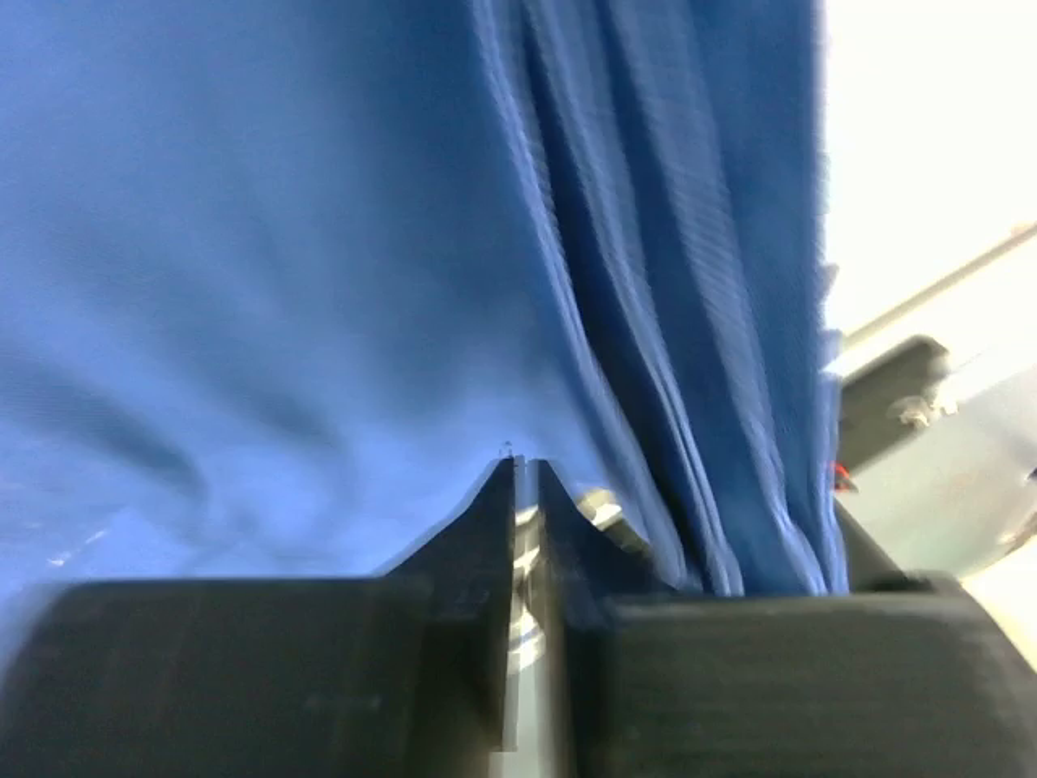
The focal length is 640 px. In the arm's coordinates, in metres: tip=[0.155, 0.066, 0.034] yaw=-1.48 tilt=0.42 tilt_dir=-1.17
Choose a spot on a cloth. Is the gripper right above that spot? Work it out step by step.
Cloth: at (294, 243)
Where the gripper would land: (484, 399)
Gap right in the picture ≈ -0.036 m
Gap up in the picture ≈ 0.055 m
Picture right, in the arm's axes = (cos(yaw), sin(yaw)) = (cos(-1.48), sin(-1.48)) = (0.091, -0.996)
Picture up, in the arm's axes = (-sin(yaw), cos(yaw)) = (0.996, 0.091)
Move = gap right * picture right + gap up * picture up = -0.036 * (0.091, -0.996) + 0.055 * (0.996, 0.091) = (0.052, 0.041) m
Goal = tip + move = (0.155, 0.066) + (0.052, 0.041) = (0.207, 0.107) m
Distance to move = sqrt(0.052^2 + 0.041^2) = 0.066 m
Lined up (within 0.02 m)? 0.066 >= 0.02, so no
